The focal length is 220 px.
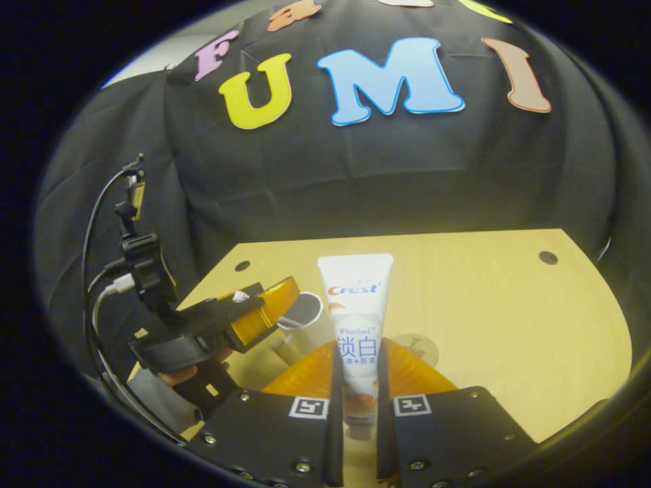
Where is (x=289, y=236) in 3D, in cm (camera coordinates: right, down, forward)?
(-13.4, -3.0, 80.9)

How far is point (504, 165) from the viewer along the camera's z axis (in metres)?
0.371

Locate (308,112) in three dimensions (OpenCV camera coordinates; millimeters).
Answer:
(-67, -444, 541)

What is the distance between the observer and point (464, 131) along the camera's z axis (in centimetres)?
37.7

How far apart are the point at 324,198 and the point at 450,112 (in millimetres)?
469

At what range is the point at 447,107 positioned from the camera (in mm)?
362

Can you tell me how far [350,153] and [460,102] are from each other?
13.52 inches

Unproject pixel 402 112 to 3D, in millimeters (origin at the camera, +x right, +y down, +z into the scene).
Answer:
(178, -381, 430)

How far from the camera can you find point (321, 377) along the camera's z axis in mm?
92

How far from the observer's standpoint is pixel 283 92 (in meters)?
0.522

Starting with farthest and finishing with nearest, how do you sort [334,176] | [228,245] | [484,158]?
[228,245]
[334,176]
[484,158]

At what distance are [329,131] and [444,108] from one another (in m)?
0.325

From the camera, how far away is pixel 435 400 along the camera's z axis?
5.5cm

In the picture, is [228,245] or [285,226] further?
[228,245]

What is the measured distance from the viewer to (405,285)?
0.408m

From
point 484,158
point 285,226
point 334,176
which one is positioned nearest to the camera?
point 484,158

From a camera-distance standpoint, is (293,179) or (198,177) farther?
(198,177)

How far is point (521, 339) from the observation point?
199mm

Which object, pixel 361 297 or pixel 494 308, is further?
pixel 494 308

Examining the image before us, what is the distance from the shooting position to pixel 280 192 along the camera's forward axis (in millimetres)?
718

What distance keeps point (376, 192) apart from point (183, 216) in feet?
2.920

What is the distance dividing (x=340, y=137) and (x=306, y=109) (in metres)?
0.157

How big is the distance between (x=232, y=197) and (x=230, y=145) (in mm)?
235
